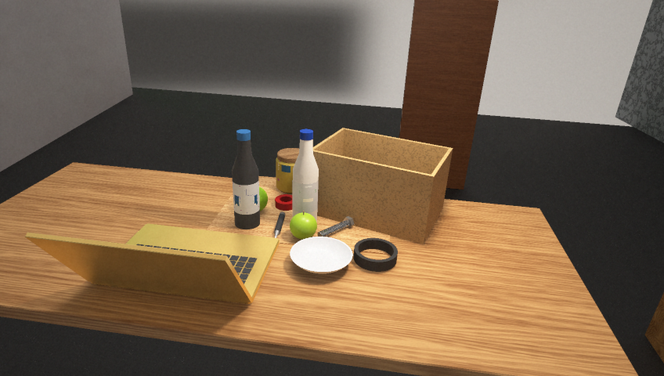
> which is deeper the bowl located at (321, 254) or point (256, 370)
Point (256, 370).
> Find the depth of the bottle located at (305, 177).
102.3 centimetres.
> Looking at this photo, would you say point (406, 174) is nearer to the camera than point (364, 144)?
Yes.
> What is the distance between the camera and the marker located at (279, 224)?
105.9 centimetres.
